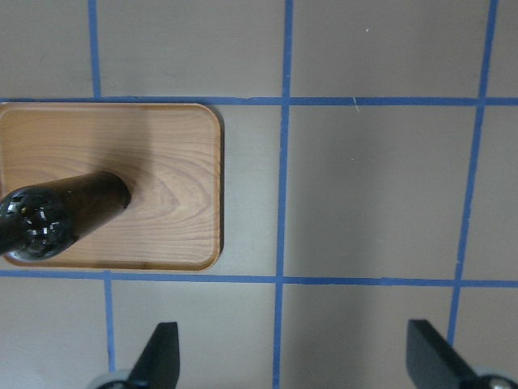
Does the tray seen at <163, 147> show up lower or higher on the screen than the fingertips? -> higher
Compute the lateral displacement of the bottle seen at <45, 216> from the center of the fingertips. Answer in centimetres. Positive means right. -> -20.2
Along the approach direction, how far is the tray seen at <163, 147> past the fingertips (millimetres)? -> 330
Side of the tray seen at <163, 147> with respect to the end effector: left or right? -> left
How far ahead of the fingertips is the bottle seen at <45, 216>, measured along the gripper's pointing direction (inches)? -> 6.8
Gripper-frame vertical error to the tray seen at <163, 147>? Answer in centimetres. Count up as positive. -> 8.4
